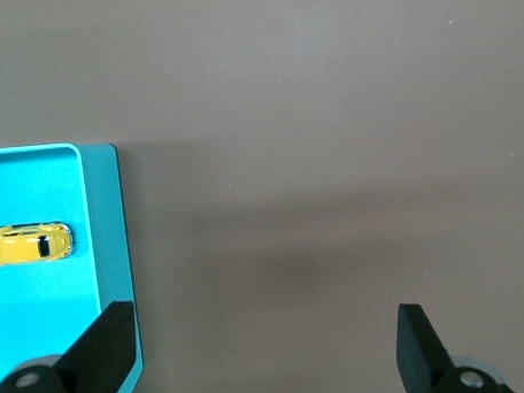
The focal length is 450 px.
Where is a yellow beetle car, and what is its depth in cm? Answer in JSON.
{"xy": [15, 244], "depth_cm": 53.4}
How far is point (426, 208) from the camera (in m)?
0.545
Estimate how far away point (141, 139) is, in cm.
54.9
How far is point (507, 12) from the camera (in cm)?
51.9
